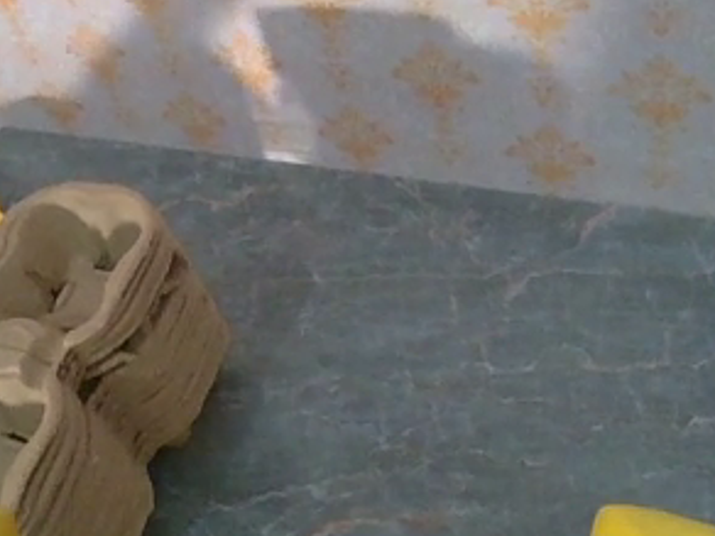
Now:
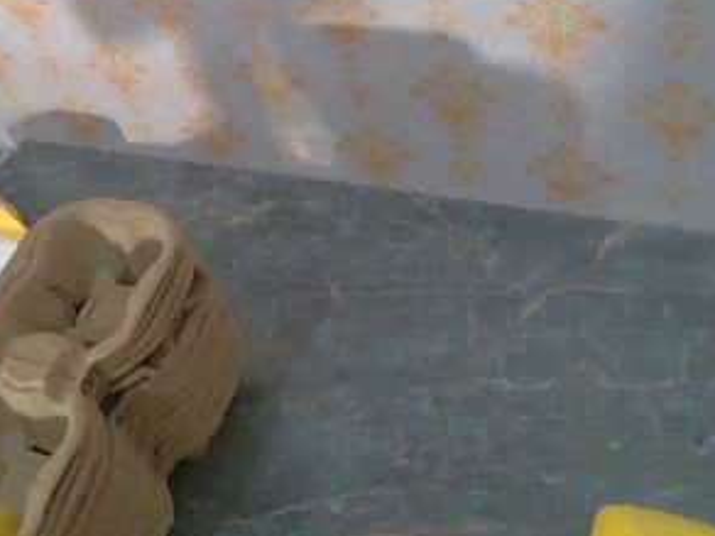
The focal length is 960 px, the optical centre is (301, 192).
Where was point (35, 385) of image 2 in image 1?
[11, 371]
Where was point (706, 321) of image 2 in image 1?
[689, 303]
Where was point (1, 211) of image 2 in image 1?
out of view
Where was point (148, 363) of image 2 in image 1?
[126, 348]
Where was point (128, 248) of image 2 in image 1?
[106, 232]
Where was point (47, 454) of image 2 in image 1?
[23, 440]
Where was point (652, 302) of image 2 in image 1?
[635, 284]
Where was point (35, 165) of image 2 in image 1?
[13, 152]
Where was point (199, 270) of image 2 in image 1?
[178, 255]
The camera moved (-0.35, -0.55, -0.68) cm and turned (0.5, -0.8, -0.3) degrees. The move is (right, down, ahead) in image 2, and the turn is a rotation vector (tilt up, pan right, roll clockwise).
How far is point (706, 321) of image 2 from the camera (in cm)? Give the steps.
Match in image 1: (689, 303)
Lens distortion: small
Without the rotation = (689, 303) rotated by (-0.5, 0.8, 0.3) degrees = (704, 314)
Disparity in y = 314 − 321 = -7 px, too small to triangulate
Depth by eye ≈ 58.3 cm
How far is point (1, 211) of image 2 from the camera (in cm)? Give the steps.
Match in image 1: out of view, so can't triangulate
Depth by eye ≈ 77.3 cm
